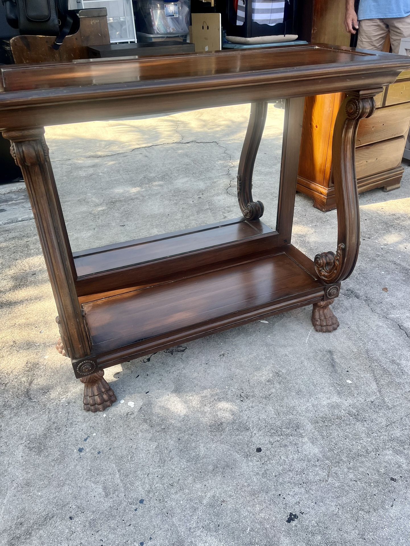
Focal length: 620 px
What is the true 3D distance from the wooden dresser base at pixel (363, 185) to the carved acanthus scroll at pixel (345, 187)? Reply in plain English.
Best guess: 3.8ft.

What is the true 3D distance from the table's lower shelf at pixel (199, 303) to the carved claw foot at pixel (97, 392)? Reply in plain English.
Best guess: 1.5ft.

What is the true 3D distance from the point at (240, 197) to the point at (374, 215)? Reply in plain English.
Best guess: 2.8ft.

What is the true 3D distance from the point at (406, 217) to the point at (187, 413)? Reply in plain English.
Best guess: 5.2ft.

